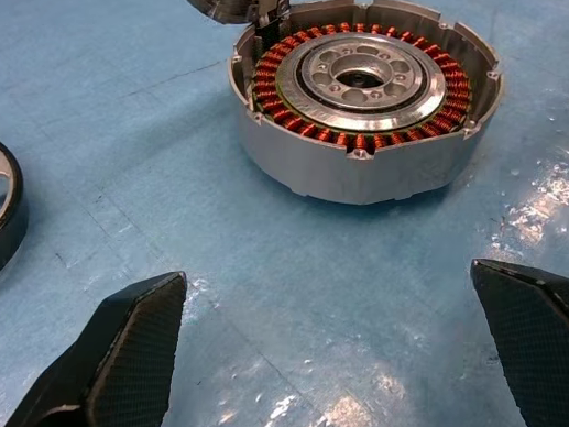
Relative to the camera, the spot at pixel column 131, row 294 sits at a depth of 8.3 cm.
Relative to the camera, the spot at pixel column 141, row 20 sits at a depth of 25.3 cm.
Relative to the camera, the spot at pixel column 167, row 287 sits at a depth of 9.3 cm.
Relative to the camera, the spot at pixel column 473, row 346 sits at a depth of 12.7 cm.
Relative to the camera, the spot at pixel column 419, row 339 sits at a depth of 12.9 cm.
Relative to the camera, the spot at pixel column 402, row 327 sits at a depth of 13.1 cm.
